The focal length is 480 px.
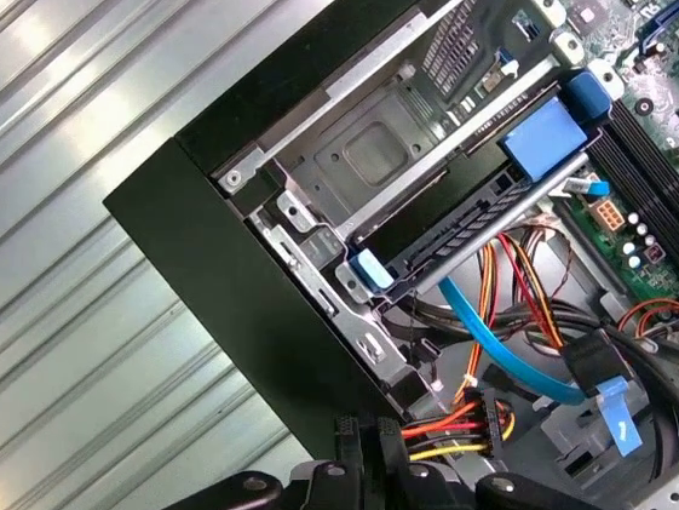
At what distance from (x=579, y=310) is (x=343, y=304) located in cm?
18.9

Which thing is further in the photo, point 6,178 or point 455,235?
point 6,178

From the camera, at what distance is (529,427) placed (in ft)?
1.107

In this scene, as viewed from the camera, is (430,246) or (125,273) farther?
(125,273)

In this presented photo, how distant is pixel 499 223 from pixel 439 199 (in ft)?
0.091

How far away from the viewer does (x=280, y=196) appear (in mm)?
184

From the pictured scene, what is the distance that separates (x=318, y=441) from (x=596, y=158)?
26.3 cm

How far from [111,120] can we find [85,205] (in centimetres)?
6.5

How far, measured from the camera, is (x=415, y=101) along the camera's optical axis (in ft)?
1.104

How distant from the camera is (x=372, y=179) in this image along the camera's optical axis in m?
0.340

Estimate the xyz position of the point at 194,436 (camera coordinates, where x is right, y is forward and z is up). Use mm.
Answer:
(-109, 356, -136)

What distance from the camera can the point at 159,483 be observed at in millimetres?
358

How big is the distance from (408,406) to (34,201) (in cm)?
31.9

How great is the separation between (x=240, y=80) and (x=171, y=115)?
0.657 ft

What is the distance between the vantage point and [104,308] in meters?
0.354

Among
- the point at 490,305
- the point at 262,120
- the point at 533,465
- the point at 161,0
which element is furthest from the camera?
the point at 161,0

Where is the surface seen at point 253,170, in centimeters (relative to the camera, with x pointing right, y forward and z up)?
(-3.2, 17.6, 3.1)

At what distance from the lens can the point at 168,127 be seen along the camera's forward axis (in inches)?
13.57

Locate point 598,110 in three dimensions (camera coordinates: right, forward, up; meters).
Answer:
(0.097, 0.177, 0.054)

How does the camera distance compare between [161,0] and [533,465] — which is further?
[161,0]

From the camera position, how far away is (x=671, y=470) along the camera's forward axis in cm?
18.8

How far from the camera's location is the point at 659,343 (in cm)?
30.6

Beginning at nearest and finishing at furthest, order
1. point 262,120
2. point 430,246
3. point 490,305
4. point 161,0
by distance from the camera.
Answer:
point 262,120, point 430,246, point 490,305, point 161,0
